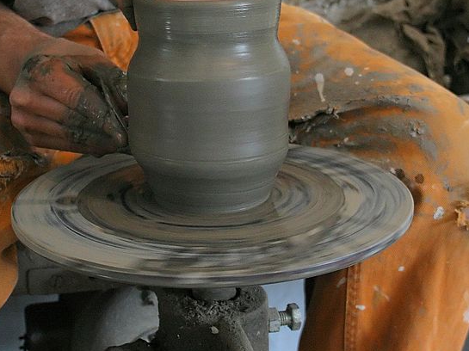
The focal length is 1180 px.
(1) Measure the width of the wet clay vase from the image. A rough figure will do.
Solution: 0.15 metres.
